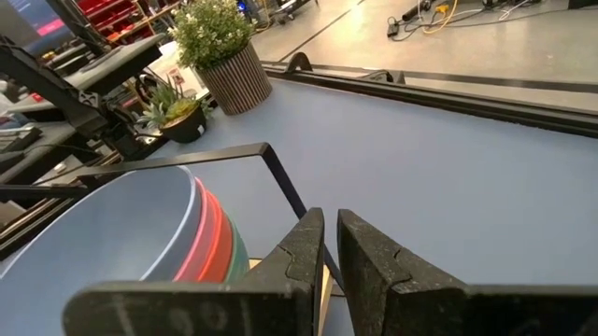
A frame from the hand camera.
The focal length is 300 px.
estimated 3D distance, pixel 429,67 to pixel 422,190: 2.156 metres
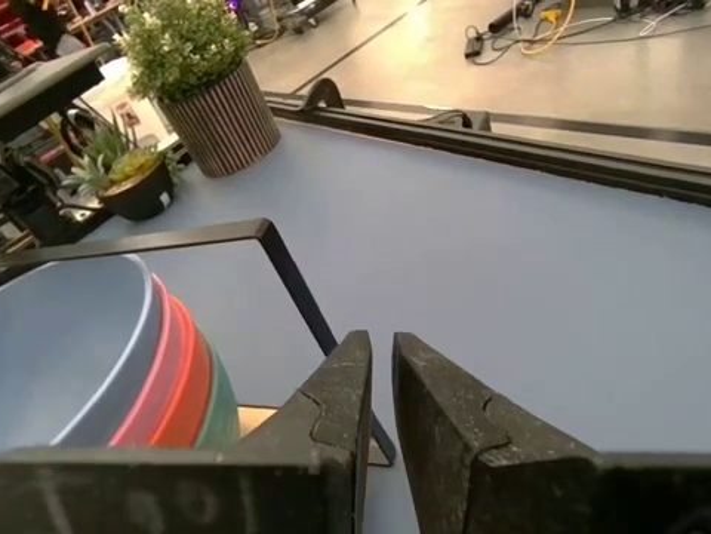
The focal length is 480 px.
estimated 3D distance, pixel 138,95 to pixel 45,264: 0.445 metres
